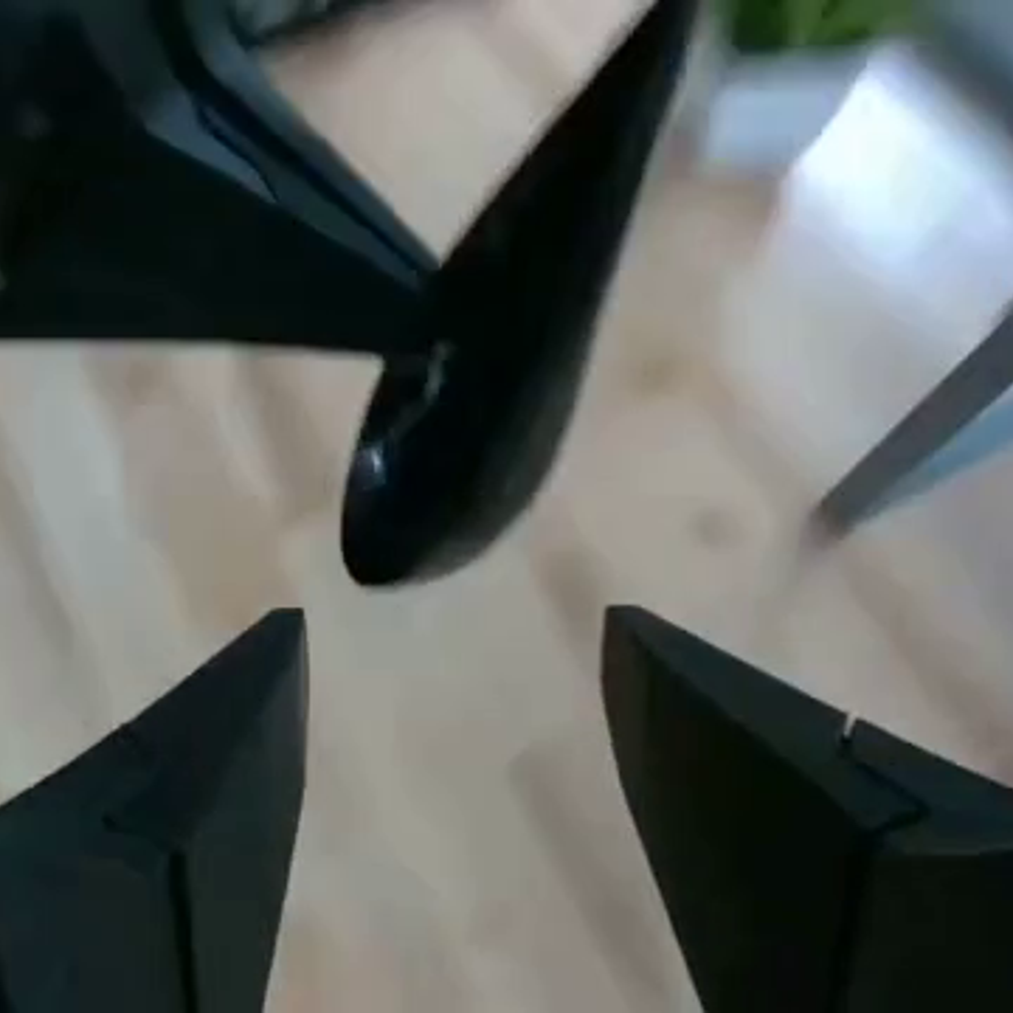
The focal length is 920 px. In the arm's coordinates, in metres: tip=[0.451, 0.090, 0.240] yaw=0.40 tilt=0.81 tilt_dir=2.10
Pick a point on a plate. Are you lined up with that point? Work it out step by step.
Plate: pixel (513, 294)
Where the gripper would land if lowered straight down: (509, 839)
Gap right in the picture ≈ 0.006 m
Gap up in the picture ≈ 0.046 m
Picture right, in the arm's axes = (cos(yaw), sin(yaw)) = (cos(0.40), sin(0.40)) = (0.921, 0.389)
Picture up, in the arm's axes = (-sin(yaw), cos(yaw)) = (-0.389, 0.921)
Move = gap right * picture right + gap up * picture up = 0.006 * (0.921, 0.389) + 0.046 * (-0.389, 0.921) = (-0.012, 0.045) m
Target = tip + move = (0.451, 0.090) + (-0.012, 0.045) = (0.439, 0.135) m
Distance to move = sqrt((-0.012)^2 + 0.045^2) = 0.047 m
Lined up (within 0.02 m)? 0.047 >= 0.02, so no
